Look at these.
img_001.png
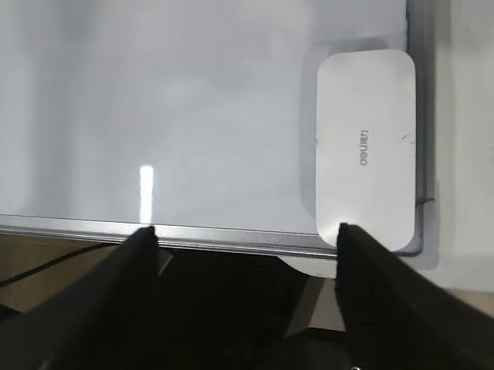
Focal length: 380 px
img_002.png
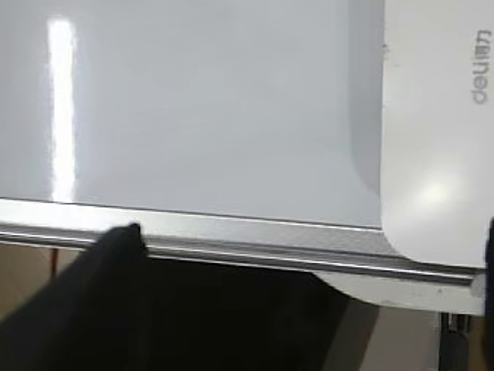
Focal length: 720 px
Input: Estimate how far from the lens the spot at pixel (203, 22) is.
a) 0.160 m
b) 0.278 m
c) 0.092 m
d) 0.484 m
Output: b)
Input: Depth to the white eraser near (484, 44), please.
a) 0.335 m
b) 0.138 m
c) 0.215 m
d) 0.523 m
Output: c)
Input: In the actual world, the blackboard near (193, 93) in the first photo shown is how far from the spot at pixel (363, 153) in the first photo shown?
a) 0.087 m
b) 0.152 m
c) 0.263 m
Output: b)
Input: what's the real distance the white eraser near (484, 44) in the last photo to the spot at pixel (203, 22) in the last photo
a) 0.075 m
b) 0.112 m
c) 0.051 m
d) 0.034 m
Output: b)
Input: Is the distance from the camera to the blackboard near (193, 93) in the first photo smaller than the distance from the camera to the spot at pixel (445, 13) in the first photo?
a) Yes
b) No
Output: b)
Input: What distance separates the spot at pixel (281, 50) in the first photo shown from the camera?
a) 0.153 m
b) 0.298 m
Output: b)
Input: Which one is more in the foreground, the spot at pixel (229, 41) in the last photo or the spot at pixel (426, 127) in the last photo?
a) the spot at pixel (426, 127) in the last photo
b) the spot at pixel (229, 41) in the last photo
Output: a)
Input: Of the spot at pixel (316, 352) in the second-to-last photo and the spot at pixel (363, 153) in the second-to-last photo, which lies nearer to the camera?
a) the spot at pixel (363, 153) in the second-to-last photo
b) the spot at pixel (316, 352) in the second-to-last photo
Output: a)
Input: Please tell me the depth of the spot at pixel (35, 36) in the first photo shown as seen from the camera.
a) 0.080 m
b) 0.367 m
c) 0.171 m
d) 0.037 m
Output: b)
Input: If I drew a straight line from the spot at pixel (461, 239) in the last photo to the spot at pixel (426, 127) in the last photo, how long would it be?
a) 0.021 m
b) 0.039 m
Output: b)
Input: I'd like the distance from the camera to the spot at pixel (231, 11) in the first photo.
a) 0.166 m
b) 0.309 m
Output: b)
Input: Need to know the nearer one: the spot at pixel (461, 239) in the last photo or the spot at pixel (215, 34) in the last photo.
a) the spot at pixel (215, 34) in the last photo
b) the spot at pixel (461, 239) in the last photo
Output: b)
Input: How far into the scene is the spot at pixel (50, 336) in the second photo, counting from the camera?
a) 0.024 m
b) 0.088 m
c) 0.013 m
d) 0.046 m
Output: b)
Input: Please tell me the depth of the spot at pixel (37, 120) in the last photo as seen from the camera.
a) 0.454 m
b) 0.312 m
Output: b)
